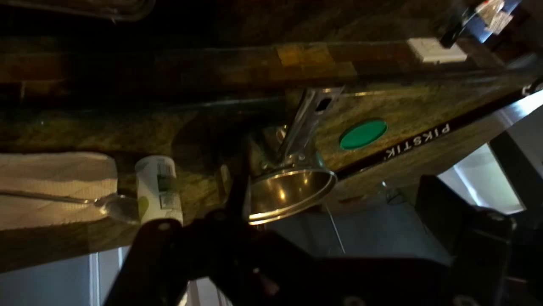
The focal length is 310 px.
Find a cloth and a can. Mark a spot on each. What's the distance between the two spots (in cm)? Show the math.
Cloth: at (76, 174), depth ≈ 38.9 cm
Can: at (159, 201), depth ≈ 38.7 cm
Offset across the image ≈ 10.9 cm
Depth offset = 38.9 − 38.7 = 0.2 cm
Straight-line distance = √(offset across the image² + depth offset²) = √(10.9² + 0.2²) = 10.9 cm
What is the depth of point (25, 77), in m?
0.411
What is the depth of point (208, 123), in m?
0.393
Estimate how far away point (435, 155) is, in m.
0.765
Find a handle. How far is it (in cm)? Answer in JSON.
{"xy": [319, 97], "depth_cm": 24.2}
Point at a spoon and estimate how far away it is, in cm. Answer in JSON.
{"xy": [116, 205], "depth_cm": 47.2}
